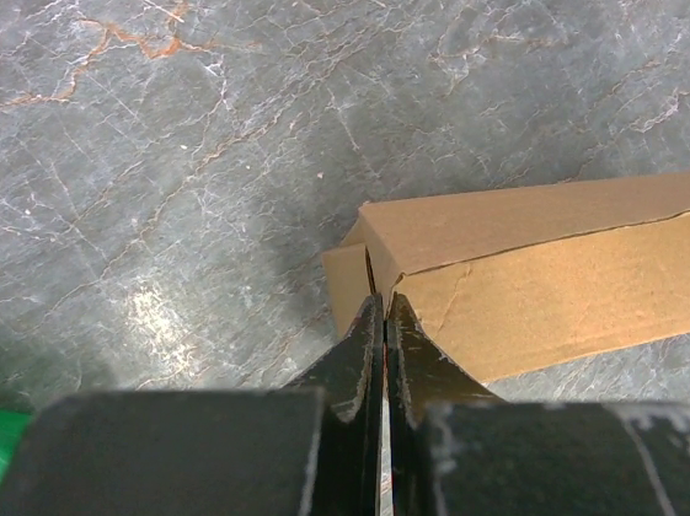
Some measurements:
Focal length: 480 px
### How much space is there between your fingertips and the brown box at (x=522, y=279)? Roughly is fine. Reply in plain English.
The gap between the jaw tips and the brown box is about 2 inches.

